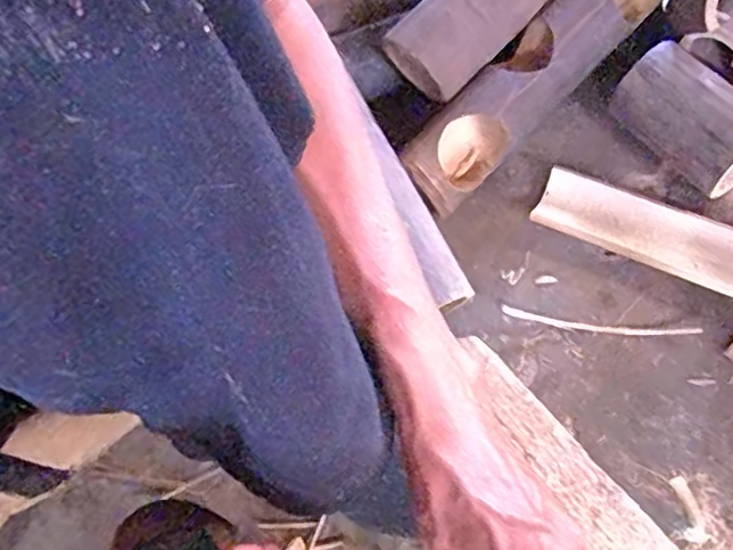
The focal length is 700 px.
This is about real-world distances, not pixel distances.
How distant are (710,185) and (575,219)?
0.12 m

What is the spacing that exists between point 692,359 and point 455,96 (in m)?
0.30

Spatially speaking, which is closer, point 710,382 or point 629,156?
point 710,382

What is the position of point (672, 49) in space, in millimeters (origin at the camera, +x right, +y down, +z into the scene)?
(268, -199, 563)

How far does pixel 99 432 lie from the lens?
1.671ft

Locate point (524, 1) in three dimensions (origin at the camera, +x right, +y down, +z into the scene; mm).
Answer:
(138, -239, 584)

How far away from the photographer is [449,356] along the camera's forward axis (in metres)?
0.34

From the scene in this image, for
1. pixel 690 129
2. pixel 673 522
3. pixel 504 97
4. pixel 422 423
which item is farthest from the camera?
pixel 504 97

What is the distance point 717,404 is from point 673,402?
3.4cm

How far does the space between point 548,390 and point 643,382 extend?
77mm

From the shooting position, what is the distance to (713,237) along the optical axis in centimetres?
53.7

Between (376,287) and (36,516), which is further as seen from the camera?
(36,516)

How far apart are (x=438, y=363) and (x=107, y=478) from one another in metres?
0.36

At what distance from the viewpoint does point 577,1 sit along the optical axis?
577mm

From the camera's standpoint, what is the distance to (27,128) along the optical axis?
1.16m

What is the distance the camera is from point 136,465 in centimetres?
58.9

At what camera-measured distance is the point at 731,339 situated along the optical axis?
0.51 m

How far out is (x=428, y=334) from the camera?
339 millimetres

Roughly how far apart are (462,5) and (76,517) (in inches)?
19.90

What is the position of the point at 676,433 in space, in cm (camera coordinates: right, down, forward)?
(23.7, 12.2, 50.3)

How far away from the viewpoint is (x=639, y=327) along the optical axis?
0.54 m

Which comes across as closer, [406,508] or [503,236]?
[406,508]

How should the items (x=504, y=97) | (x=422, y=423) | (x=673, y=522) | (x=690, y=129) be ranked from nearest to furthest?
1. (x=422, y=423)
2. (x=673, y=522)
3. (x=690, y=129)
4. (x=504, y=97)
